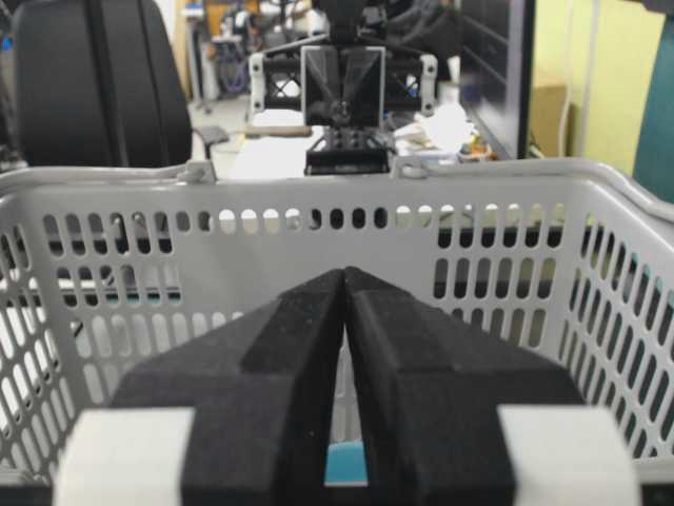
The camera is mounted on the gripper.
Question: Give the 3D distance separating the spot at pixel (416, 228) and the spot at pixel (147, 261).
[A] 4.2 inches
[B] 6.6 inches
[C] 10.4 inches
[D] 2.7 inches
Answer: [B]

Question: Say whether the spot at pixel (397, 278) is located less than 42 inches from the camera that shot this.
[A] Yes
[B] No
Answer: [A]

Question: Please tell me the depth of the spot at pixel (140, 264) as seen from the camera.
[A] 16.8 inches
[B] 6.8 inches
[C] 4.3 inches
[D] 10.7 inches
Answer: [A]

Question: How far would I have to move to get from the spot at pixel (24, 155) to the spot at pixel (397, 278) in a straight line?
[A] 22.1 inches
[B] 32.6 inches
[C] 48.0 inches
Answer: [C]

Question: Is it the case that the spot at pixel (276, 187) lies farther from the camera than the spot at pixel (24, 155)?
[A] No
[B] Yes
Answer: [A]

Question: Distance of the spot at pixel (147, 261) from the lens?
[A] 11.2 inches
[B] 25.2 inches
[C] 16.8 inches
[D] 7.4 inches
Answer: [C]

